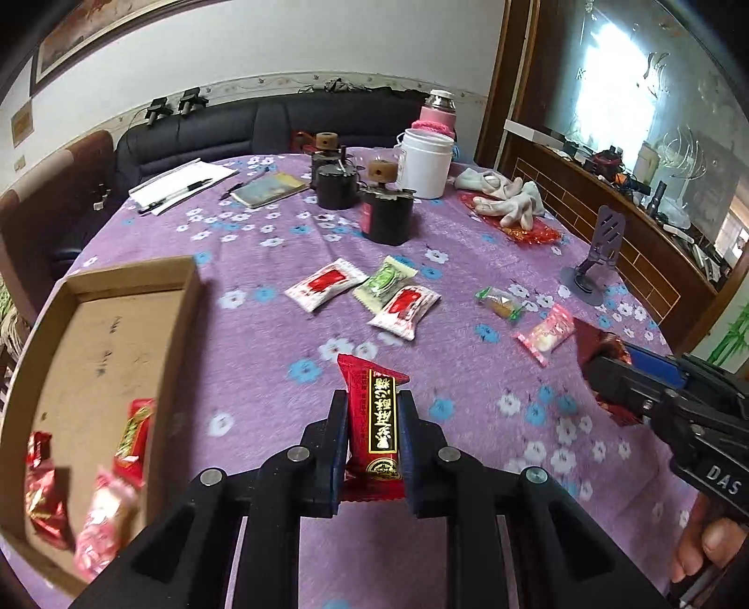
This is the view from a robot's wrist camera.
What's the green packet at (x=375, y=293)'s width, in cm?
About 2.5 cm
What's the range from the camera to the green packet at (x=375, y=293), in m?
About 0.250 m
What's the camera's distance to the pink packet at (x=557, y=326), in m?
About 0.244 m
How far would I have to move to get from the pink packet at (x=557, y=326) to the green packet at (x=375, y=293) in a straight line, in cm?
About 18.5 cm
